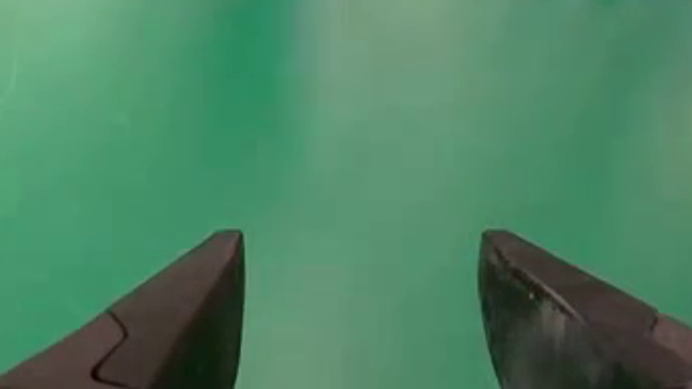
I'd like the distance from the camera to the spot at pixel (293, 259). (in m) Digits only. 0.242
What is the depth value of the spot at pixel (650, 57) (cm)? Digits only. 36.6
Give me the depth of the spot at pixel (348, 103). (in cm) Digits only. 30.2
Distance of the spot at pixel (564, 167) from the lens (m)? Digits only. 0.297
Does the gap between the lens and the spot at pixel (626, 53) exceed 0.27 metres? Yes
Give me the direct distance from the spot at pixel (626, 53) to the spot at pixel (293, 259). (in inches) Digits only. 9.4
